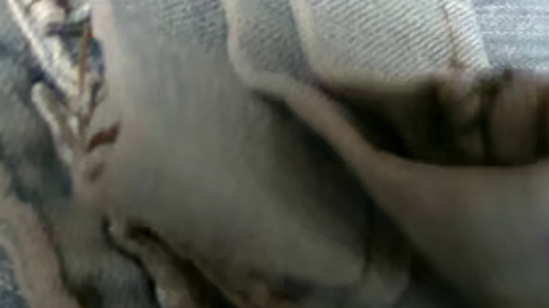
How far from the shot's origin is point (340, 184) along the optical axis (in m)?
0.102

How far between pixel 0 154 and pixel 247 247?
0.129ft

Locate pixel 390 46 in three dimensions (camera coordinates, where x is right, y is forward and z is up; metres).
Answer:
(0.020, 0.114, 0.019)

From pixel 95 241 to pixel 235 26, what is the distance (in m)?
0.041

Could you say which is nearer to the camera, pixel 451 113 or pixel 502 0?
pixel 451 113

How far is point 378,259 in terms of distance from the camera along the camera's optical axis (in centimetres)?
10.1

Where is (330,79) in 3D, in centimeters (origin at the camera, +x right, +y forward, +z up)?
(0.9, 10.7, 1.2)

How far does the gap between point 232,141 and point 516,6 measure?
8.1 cm

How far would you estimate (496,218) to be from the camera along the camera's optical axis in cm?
9.6

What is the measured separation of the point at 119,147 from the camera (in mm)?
96

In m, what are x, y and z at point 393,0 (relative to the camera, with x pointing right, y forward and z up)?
(0.021, 0.117, 0.027)

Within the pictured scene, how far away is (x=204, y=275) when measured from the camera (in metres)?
0.093

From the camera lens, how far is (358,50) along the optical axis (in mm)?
111

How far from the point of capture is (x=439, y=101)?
0.105 metres

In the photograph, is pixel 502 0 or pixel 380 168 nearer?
pixel 380 168

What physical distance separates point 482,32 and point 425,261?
0.060 m

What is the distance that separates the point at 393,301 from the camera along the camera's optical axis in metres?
0.105

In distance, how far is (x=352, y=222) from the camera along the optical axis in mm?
101
